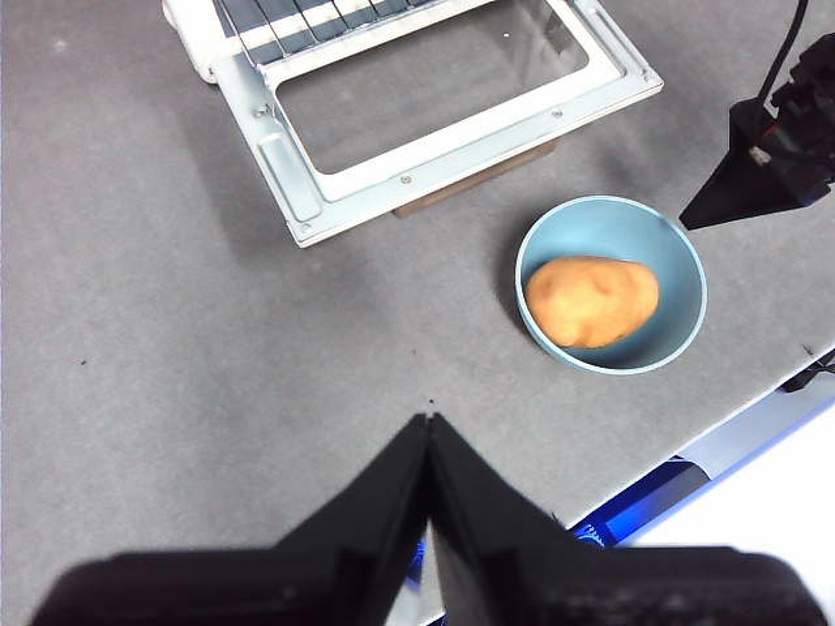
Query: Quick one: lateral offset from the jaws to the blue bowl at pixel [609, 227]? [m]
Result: Right: 0.125 m
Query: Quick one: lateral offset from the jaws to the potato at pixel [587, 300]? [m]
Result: Right: 0.096 m
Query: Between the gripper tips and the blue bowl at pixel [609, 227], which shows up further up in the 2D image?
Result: The blue bowl at pixel [609, 227]
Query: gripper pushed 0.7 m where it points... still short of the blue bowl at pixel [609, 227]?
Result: No
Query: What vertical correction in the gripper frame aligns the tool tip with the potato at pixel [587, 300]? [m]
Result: Down: 0.047 m
